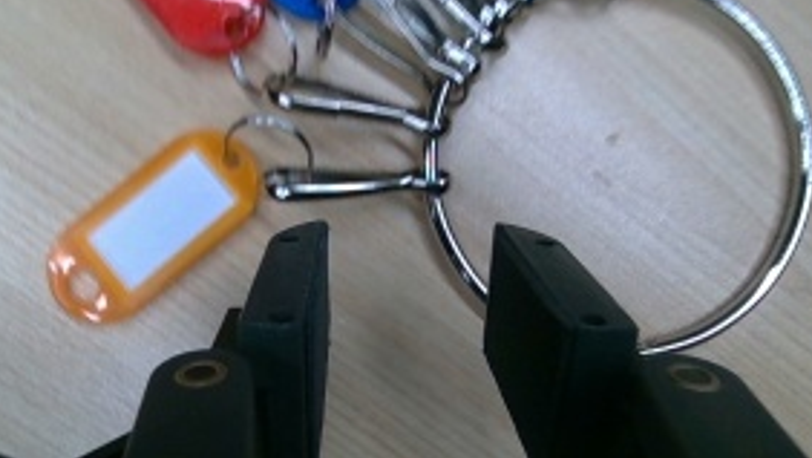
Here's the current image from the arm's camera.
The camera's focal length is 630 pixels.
Q: The white label @ (182, 203), length end to end? (Unit: centimeters)
A: 2.7cm.
